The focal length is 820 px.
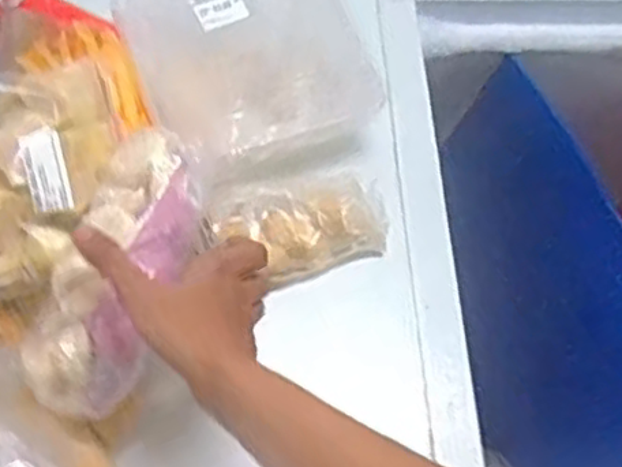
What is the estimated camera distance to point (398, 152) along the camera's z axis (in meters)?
0.792

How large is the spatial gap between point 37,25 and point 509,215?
0.594 metres

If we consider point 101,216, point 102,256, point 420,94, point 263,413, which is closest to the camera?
point 263,413

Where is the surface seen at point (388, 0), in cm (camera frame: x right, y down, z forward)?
(7.8, -24.3, 89.0)

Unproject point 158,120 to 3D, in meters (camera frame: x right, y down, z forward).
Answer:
(-0.136, -0.100, 0.727)

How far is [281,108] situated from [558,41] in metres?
0.460

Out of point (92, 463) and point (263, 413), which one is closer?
point (263, 413)

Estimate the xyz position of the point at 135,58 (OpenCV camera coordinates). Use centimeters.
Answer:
(-15.8, -15.7, 73.5)

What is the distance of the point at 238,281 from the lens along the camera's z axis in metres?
0.552

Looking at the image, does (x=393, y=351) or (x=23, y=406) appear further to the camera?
(x=393, y=351)

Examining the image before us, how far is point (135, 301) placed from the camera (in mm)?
509

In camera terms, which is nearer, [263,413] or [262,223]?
[263,413]

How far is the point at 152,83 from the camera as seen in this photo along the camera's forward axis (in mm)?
734

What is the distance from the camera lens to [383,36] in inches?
33.02

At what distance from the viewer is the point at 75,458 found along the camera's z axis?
0.597m

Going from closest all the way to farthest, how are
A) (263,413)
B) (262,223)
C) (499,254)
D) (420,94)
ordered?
(263,413) < (262,223) < (420,94) < (499,254)

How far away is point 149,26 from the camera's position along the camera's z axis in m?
0.742

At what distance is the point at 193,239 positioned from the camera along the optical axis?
61.3 centimetres

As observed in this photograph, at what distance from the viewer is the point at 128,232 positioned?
1.903 feet

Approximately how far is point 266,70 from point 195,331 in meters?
0.333

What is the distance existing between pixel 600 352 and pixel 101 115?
59.9 cm

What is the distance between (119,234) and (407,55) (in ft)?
1.406

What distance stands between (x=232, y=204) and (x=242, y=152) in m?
0.046
